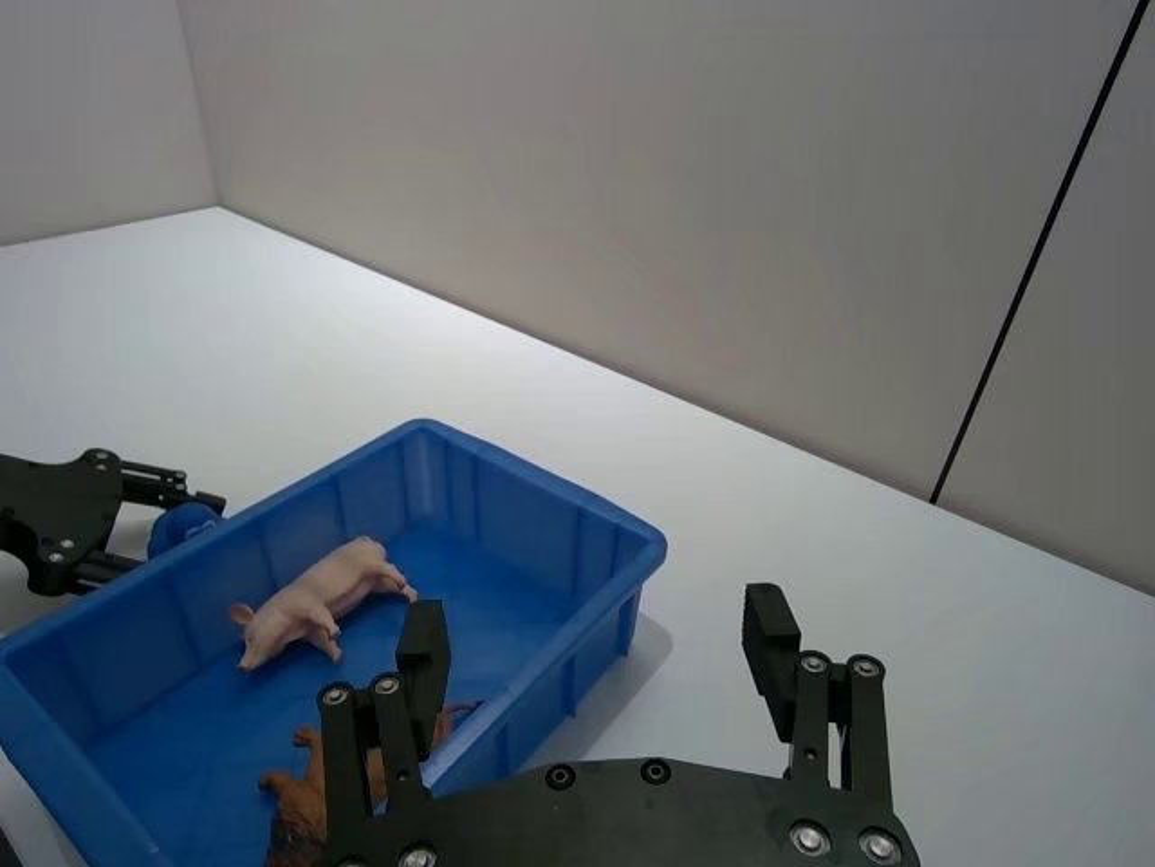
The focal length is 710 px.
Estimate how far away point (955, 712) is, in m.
0.357
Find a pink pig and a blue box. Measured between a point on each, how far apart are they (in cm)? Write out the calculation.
Pink pig: pixel (302, 609), depth ≈ 35.5 cm
Blue box: pixel (134, 727), depth ≈ 32.5 cm
Offset in the image plane ≈ 8.2 cm
Depth offset = 35.5 - 32.5 = 3.0 cm
Total distance = √(offset in the image plane² + depth offset²) = √(8.2² + 3.0²) = 8.7 cm
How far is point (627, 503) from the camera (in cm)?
48.9
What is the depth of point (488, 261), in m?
0.702
